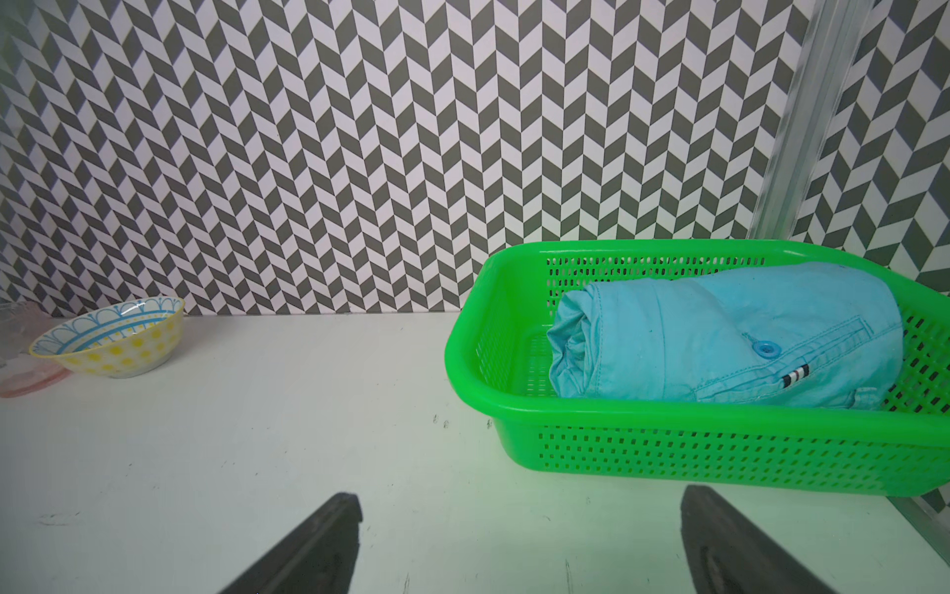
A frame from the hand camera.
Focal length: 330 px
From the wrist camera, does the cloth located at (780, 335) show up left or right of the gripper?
right
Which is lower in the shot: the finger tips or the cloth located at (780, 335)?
the finger tips
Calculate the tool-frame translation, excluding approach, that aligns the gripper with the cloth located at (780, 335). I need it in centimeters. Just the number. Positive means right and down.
(19.8, 3.4)
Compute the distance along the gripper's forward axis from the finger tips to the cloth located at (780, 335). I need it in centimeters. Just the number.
14.2
